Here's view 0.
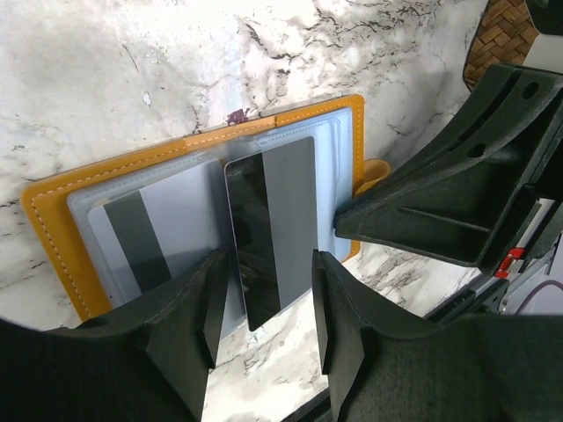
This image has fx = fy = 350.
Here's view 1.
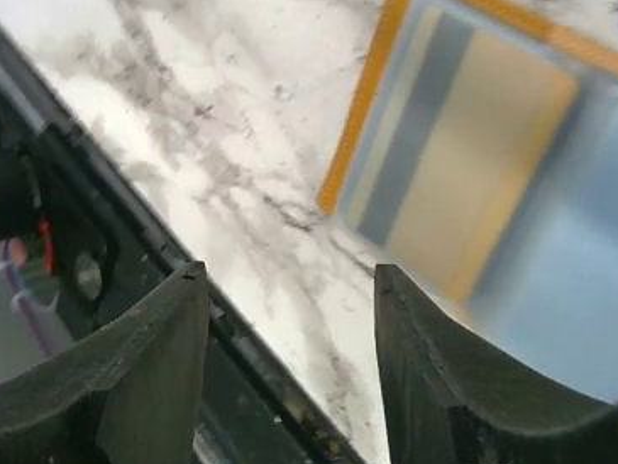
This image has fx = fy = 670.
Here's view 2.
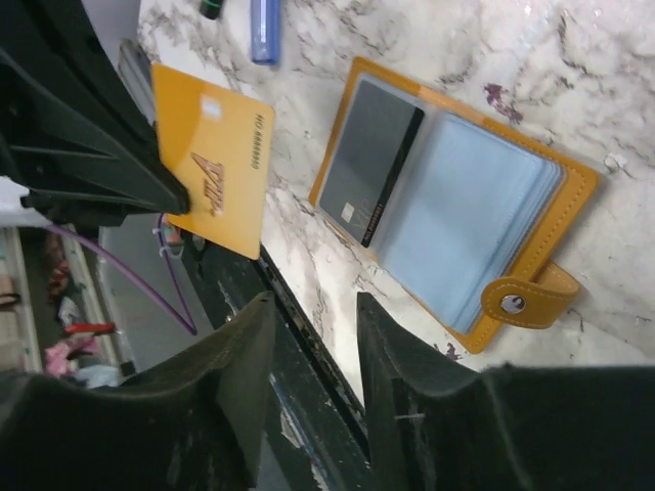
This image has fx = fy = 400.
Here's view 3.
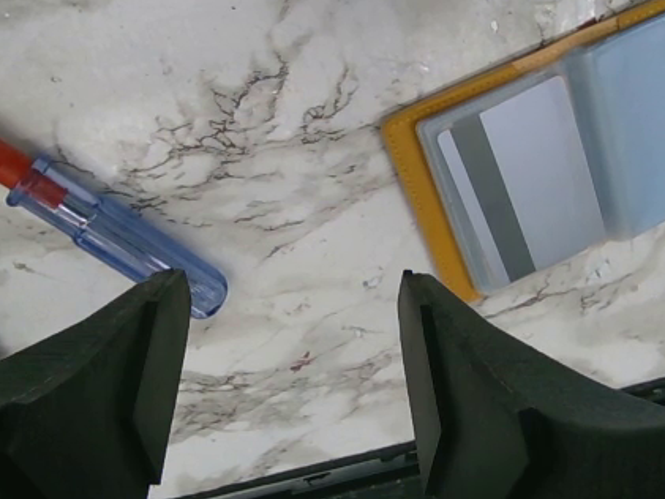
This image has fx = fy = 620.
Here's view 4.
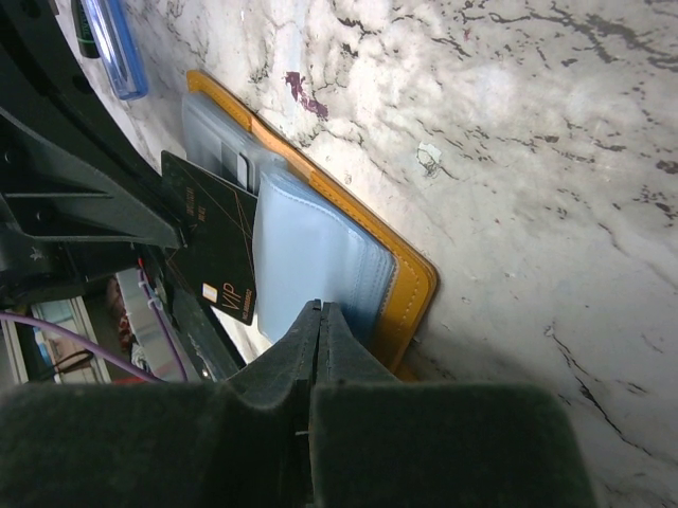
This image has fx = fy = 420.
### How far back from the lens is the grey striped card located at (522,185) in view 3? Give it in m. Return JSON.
{"answer_m": 0.261}

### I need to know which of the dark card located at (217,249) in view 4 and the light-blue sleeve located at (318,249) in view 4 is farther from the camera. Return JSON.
{"answer": "dark card"}

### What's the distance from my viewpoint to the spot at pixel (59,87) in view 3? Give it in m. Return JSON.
{"answer_m": 0.227}

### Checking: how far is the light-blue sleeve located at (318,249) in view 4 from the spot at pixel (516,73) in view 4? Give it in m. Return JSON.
{"answer_m": 0.085}

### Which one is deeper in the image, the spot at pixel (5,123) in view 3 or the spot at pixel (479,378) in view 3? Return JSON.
{"answer": "spot at pixel (5,123) in view 3"}

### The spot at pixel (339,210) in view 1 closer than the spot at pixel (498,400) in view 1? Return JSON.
{"answer": false}

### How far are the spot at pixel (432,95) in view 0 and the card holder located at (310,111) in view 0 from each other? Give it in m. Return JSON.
{"answer_m": 0.117}

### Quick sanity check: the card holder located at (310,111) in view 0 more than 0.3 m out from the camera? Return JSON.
{"answer": false}

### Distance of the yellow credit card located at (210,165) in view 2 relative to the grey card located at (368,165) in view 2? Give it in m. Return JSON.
{"answer_m": 0.097}

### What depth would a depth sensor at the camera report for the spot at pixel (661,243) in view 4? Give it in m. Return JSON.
{"answer_m": 0.069}

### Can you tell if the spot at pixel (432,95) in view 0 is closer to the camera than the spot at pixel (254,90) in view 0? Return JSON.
{"answer": false}

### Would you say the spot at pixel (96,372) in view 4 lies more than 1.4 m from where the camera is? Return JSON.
{"answer": true}

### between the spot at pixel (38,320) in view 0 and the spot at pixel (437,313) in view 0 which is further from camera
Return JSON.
{"answer": "spot at pixel (437,313) in view 0"}

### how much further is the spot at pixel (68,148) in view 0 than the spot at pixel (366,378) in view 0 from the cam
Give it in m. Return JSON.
{"answer_m": 0.051}

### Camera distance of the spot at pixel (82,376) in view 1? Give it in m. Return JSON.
{"answer_m": 0.086}

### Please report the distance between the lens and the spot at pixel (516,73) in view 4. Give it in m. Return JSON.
{"answer_m": 0.079}

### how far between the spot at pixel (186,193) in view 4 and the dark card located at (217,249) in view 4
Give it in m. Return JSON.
{"answer_m": 0.029}

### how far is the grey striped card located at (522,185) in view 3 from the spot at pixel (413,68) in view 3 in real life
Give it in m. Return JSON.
{"answer_m": 0.068}

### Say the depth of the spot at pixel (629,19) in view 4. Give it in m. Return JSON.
{"answer_m": 0.063}

